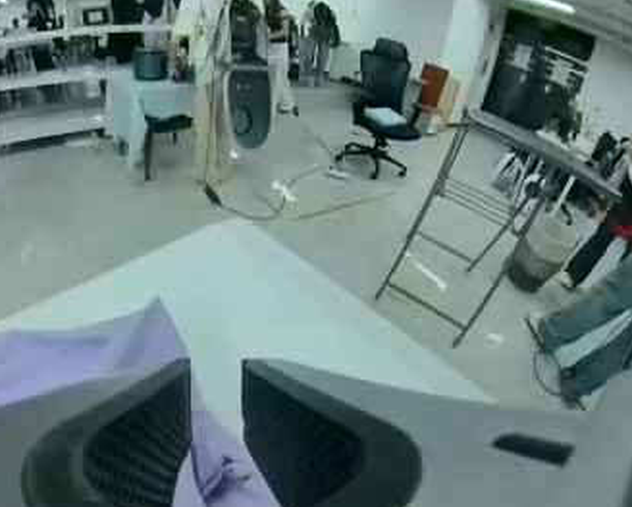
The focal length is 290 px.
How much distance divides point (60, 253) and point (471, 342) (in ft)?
6.96

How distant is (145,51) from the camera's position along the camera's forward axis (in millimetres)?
1388

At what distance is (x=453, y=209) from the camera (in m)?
2.54

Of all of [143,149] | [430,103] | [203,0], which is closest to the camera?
[203,0]

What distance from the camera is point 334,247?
1758 millimetres

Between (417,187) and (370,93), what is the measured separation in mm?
943

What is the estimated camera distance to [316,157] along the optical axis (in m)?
2.69

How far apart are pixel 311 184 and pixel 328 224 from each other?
1.650ft

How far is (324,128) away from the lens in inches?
133.86

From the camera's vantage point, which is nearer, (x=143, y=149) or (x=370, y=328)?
(x=370, y=328)

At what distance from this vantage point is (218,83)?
1466mm

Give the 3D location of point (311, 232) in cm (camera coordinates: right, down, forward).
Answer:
(-2.6, -12.8, 181.2)

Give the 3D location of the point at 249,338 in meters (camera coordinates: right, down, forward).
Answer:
(-0.060, 0.082, 0.272)

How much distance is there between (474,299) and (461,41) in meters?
4.57

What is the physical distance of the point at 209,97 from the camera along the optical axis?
150.3 centimetres

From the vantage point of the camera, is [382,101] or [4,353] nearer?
[4,353]

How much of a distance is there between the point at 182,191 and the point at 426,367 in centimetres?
184.5

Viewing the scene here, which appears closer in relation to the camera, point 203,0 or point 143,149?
point 203,0

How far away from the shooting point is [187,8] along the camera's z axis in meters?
1.17

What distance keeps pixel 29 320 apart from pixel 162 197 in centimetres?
170.0

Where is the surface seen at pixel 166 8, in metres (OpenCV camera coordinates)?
(-1.103, -2.089, 1.730)

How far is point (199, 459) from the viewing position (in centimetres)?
16.8

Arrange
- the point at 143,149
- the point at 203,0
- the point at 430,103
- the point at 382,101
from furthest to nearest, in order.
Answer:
the point at 430,103
the point at 382,101
the point at 143,149
the point at 203,0
